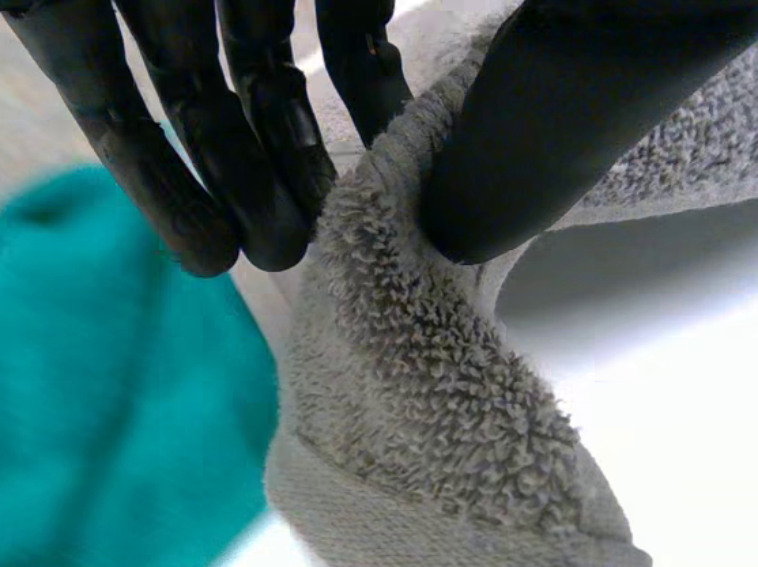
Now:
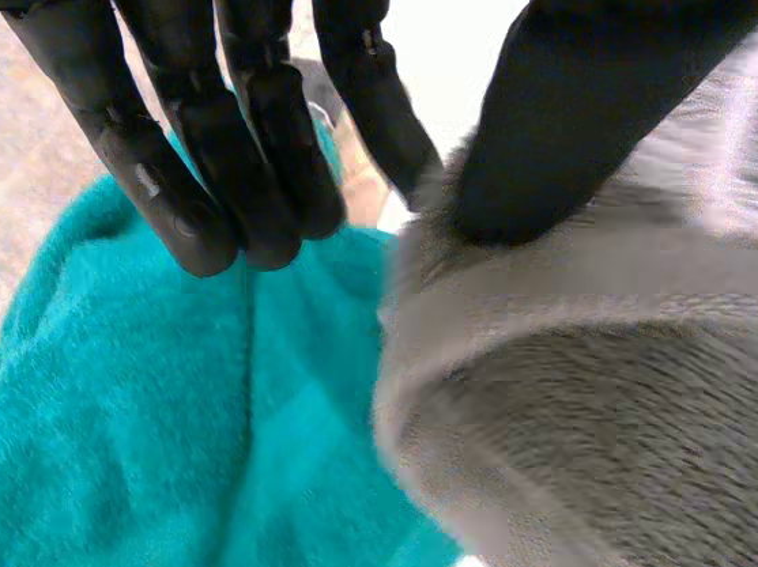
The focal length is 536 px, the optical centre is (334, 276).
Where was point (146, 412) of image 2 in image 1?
[47, 374]
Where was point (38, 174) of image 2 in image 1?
out of view
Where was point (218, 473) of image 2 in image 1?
[101, 435]
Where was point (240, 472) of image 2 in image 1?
[120, 438]
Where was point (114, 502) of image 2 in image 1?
[4, 446]
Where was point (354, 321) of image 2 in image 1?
[240, 326]
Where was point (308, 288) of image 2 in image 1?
[209, 296]
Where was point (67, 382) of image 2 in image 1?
out of view
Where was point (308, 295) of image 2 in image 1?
[208, 301]
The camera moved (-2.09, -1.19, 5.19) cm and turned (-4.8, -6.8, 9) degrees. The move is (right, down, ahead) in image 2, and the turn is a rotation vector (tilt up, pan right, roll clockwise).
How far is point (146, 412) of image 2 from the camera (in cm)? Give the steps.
Match in image 1: (47, 374)
Lens distortion: small
Without the rotation = (47, 374) rotated by (4.8, 6.8, -9) degrees = (141, 360)
Shift in y = 360 − 412 = -52 px
Pixels from centre = 360 − 276 = 84 px
Depth = (focal length × move down − pixels from centre × move ahead) ÷ shift = (536 × (-1.19) − 84 × 5.19) ÷ (-52) = (-637.84 − 435.96) ÷ (-52) = -1073.8 ÷ (-52) = 20.6 cm
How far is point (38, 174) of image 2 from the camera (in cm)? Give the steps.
Match in image 1: out of view, so can't triangulate
Depth by eye ≈ 50.0 cm
